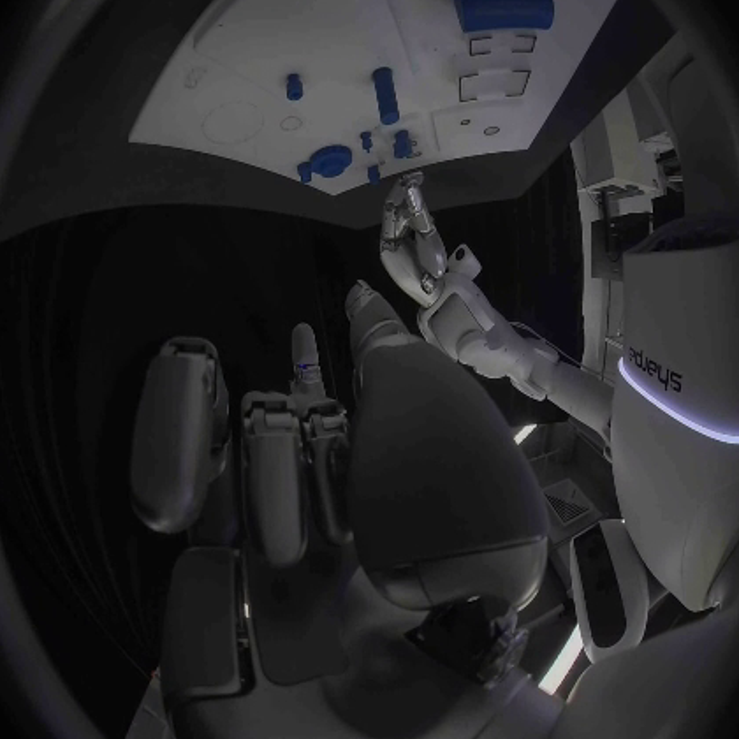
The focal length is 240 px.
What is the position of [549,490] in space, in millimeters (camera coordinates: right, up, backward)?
(2050, -1091, -2092)

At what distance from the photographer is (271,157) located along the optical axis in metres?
0.245

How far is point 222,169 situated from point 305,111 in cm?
14.2

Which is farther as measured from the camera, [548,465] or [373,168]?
[548,465]

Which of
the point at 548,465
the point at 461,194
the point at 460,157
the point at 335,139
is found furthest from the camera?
the point at 548,465

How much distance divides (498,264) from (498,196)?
2.005 feet

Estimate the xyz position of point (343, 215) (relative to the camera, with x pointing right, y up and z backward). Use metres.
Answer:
(-0.072, 0.357, -0.626)

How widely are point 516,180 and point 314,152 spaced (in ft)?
1.631

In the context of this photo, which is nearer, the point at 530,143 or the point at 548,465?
the point at 530,143

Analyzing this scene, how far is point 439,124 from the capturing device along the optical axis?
8.98 inches

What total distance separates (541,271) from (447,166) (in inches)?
44.50

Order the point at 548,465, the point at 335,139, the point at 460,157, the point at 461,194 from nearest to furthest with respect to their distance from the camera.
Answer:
the point at 335,139 → the point at 460,157 → the point at 461,194 → the point at 548,465

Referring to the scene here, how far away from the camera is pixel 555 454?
237.5cm

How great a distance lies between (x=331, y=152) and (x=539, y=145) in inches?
13.60

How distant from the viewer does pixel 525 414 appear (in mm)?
1367

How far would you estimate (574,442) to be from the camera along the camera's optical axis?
2.295 metres

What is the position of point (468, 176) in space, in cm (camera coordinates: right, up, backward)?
(22.4, 34.5, -43.6)

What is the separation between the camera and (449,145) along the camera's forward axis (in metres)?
0.286

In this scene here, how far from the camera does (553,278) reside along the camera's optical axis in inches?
43.81

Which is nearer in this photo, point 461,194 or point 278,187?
point 278,187

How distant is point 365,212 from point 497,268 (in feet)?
2.783

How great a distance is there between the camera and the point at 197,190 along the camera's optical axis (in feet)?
0.824

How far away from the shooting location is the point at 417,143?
10.86 inches
